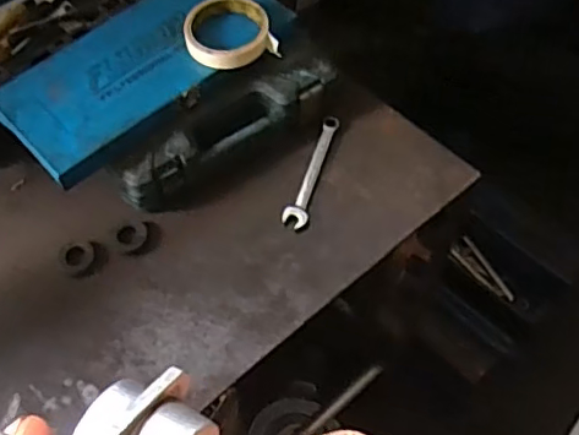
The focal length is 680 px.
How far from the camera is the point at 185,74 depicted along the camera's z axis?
0.710 meters

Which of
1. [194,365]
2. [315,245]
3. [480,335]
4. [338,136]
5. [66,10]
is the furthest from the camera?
[480,335]

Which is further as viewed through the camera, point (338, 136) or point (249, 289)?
point (338, 136)

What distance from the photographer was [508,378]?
128.0cm

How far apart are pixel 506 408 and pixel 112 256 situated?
878 mm

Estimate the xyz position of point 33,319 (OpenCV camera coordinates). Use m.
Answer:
(-0.258, 0.102, 0.672)

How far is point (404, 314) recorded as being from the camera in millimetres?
1268

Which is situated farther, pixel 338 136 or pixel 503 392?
pixel 503 392

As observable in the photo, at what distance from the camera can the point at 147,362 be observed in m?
0.633

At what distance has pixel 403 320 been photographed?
4.159 feet

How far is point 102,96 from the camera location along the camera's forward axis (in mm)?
690

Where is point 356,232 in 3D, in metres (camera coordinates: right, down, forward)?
(0.068, 0.014, 0.713)

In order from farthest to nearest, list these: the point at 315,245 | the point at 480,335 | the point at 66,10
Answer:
the point at 480,335
the point at 66,10
the point at 315,245

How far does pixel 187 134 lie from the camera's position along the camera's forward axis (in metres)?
0.706

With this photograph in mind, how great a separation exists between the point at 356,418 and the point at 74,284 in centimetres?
72.0

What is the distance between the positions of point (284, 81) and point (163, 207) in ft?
0.623

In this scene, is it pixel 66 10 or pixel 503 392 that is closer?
pixel 66 10

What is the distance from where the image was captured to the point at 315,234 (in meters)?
0.708

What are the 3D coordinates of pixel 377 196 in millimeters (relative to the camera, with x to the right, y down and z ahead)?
(92, -23, 734)

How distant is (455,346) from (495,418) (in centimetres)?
14.6

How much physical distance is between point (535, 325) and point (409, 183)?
0.742m

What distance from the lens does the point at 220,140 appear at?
0.724m

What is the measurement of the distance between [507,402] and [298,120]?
0.771 m
